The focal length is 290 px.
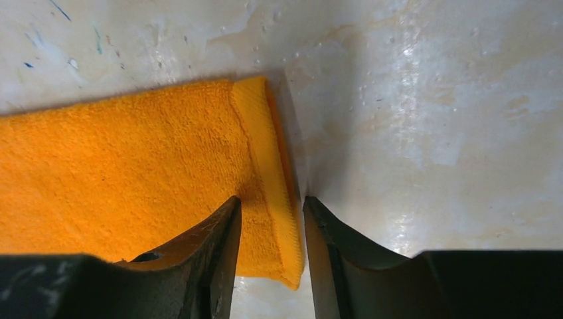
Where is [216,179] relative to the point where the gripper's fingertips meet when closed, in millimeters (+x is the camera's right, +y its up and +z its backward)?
(-30, 11, -2)

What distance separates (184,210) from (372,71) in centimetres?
12.4

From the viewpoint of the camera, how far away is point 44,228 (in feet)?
0.630

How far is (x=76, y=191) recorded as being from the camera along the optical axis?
0.171 m

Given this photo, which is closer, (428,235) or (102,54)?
(102,54)

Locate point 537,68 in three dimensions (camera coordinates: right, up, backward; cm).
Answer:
(9.5, 3.4, -10.5)

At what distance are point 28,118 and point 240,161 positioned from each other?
11.7 cm

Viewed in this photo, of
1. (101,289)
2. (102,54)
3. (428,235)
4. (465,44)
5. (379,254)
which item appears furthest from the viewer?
(428,235)

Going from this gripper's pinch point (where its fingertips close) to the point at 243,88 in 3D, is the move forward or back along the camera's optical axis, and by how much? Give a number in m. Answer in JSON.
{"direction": "back", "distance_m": 0.025}

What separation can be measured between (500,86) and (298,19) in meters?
0.083

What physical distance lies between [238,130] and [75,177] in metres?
0.108

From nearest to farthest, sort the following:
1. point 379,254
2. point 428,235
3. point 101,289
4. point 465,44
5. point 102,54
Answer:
point 101,289
point 379,254
point 465,44
point 102,54
point 428,235

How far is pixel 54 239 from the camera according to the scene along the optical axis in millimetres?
196

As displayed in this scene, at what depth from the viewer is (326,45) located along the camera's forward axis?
0.370ft

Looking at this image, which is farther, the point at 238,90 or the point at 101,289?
the point at 238,90

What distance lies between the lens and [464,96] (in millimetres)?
114

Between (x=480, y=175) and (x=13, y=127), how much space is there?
0.240 meters

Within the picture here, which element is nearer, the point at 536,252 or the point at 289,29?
the point at 536,252

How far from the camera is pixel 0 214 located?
7.49 inches

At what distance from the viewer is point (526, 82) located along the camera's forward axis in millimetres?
108

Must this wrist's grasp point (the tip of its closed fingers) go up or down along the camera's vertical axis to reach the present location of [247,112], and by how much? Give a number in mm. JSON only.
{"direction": "up", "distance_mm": 42}

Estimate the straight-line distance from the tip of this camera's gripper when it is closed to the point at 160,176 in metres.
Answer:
0.064

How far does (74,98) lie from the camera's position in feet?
0.476

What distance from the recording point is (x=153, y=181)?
0.522ft

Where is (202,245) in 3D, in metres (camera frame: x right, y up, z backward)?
(-0.023, -0.024, -0.082)

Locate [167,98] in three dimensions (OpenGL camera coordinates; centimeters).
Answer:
(-5.3, 3.0, -13.3)

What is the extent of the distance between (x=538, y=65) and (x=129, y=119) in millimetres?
175
